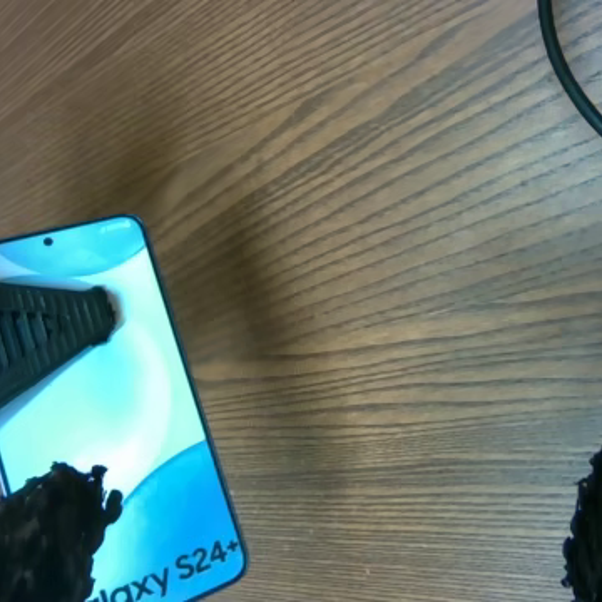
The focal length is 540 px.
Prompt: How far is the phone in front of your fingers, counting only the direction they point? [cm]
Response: Roughly 10.1 cm.

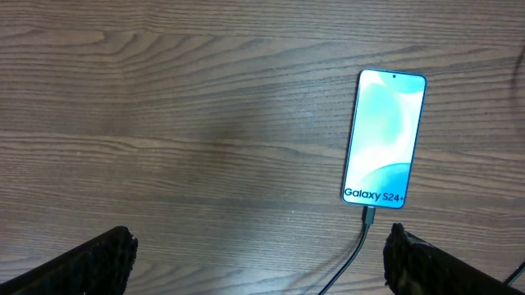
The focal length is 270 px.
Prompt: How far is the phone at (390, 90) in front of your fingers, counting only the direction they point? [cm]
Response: Roughly 22.9 cm.

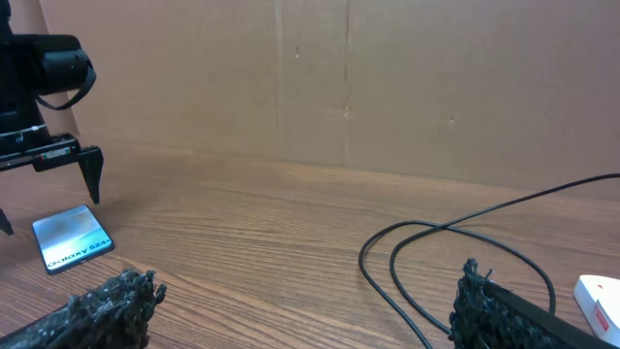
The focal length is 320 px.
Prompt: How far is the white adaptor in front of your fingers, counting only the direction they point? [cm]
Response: Roughly 16.2 cm.

